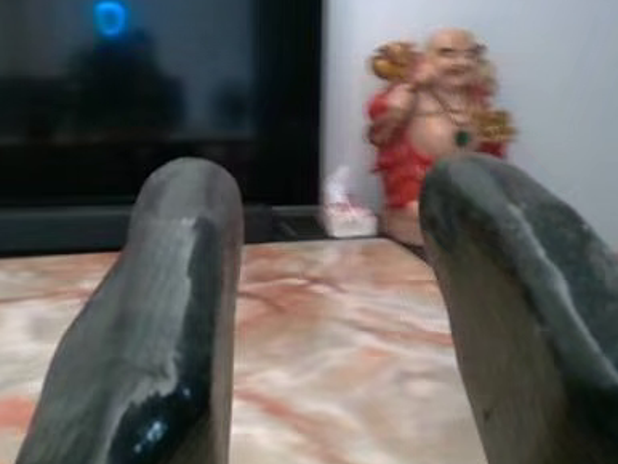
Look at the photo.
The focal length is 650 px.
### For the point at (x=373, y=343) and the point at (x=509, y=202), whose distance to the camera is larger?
the point at (x=373, y=343)

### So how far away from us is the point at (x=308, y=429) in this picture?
about 17.0 inches

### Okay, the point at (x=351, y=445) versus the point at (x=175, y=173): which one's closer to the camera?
the point at (x=175, y=173)

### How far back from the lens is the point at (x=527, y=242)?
about 2.9 inches

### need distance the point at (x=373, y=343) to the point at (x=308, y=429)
about 5.7 inches

